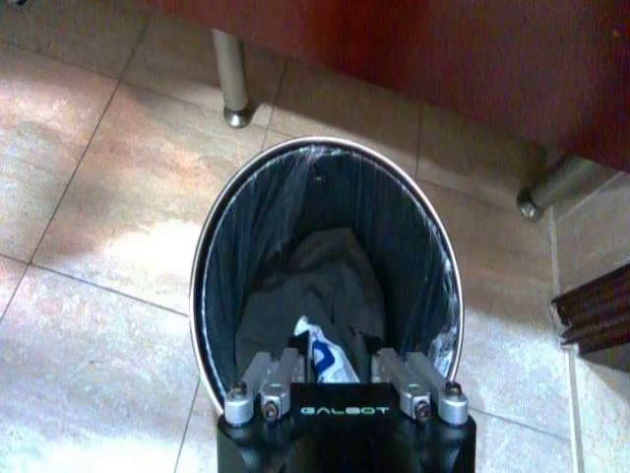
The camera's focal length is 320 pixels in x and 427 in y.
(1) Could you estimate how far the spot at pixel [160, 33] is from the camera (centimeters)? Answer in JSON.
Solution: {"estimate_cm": 69.5}
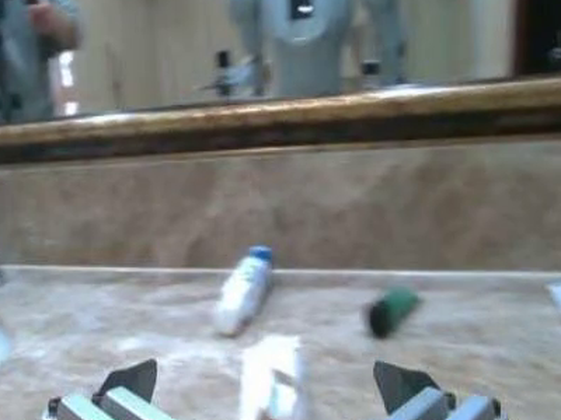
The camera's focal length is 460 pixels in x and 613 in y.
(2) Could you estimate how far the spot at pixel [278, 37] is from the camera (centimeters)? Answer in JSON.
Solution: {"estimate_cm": 142.9}
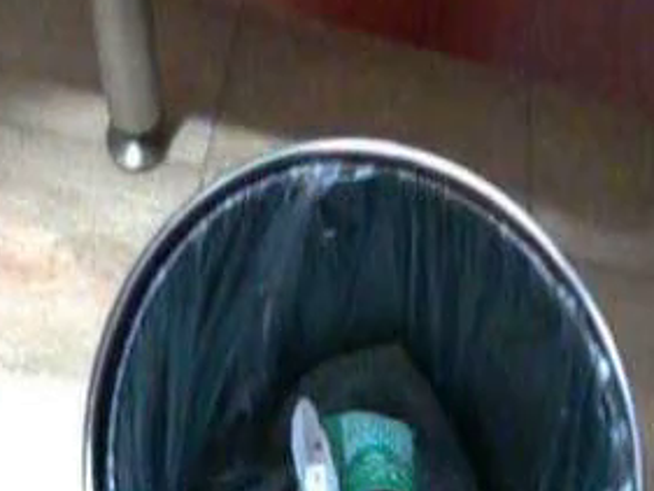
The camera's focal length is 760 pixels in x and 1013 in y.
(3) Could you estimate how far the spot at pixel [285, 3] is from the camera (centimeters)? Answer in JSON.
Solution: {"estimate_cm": 53.2}
